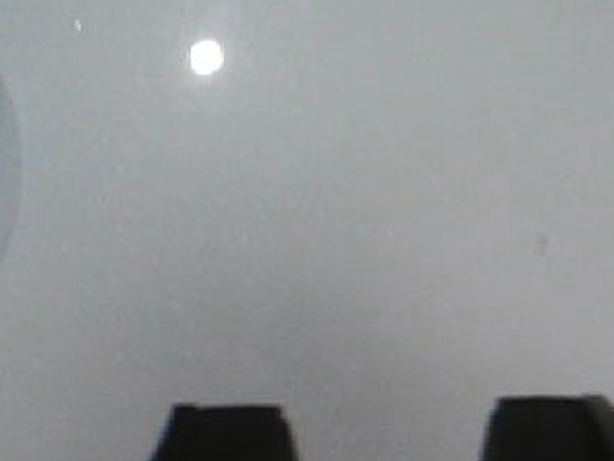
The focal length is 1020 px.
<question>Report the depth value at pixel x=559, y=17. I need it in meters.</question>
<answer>0.368 meters</answer>
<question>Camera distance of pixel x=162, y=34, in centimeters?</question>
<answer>37.9 centimeters</answer>
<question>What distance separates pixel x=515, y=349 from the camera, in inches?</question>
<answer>12.9 inches</answer>
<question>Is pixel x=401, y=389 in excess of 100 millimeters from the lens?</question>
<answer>Yes</answer>
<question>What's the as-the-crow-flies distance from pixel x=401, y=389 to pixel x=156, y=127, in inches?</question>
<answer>5.0 inches</answer>
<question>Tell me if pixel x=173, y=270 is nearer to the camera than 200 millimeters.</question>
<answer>No</answer>
